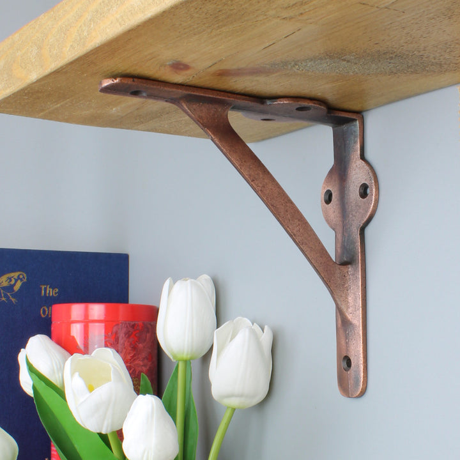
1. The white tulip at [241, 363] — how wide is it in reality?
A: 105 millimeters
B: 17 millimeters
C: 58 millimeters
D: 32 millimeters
D
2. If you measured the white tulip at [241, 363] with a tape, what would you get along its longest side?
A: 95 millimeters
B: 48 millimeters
B
